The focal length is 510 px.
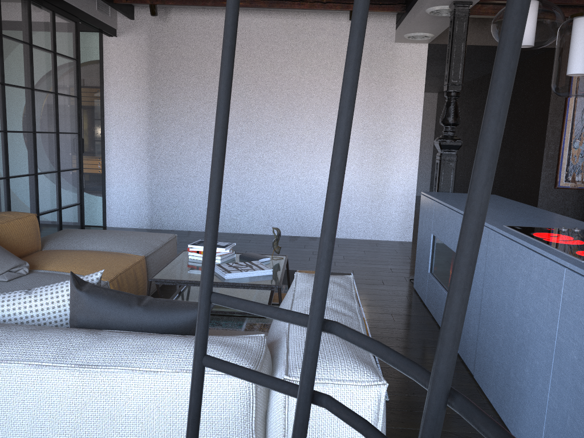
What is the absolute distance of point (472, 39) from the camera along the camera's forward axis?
19.7ft

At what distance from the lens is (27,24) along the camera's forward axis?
4329 mm

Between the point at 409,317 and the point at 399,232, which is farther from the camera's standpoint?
the point at 399,232

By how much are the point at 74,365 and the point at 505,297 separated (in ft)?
6.04

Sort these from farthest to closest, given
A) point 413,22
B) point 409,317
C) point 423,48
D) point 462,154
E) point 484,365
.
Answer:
point 462,154
point 423,48
point 413,22
point 409,317
point 484,365

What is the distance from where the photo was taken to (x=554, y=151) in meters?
6.17

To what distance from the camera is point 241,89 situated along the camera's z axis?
6.23 m

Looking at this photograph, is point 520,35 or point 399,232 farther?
point 399,232

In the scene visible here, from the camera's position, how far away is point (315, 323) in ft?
1.26

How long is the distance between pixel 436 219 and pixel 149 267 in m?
2.13

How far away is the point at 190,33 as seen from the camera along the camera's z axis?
6145 millimetres

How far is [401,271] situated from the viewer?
4930mm

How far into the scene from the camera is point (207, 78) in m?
6.22

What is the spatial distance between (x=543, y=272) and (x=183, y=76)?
5255mm

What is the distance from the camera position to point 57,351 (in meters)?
1.35

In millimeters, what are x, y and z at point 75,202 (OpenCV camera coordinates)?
(-2299, -214, 5373)

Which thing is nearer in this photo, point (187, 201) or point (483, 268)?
point (483, 268)

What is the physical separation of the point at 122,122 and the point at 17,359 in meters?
5.47

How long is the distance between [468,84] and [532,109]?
121 inches

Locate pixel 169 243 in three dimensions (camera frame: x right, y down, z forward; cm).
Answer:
(-104, 18, 428)

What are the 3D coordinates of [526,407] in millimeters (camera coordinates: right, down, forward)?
(948, 748, 2043)

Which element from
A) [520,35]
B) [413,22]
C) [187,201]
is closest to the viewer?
[520,35]

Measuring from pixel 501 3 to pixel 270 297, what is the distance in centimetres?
433
